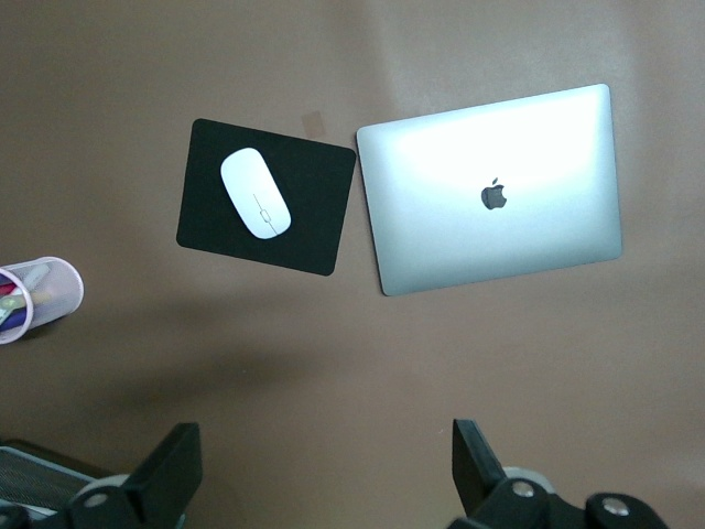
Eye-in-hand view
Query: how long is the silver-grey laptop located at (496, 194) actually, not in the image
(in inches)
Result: 11.9in
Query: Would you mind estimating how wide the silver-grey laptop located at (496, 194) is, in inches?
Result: 8.2in
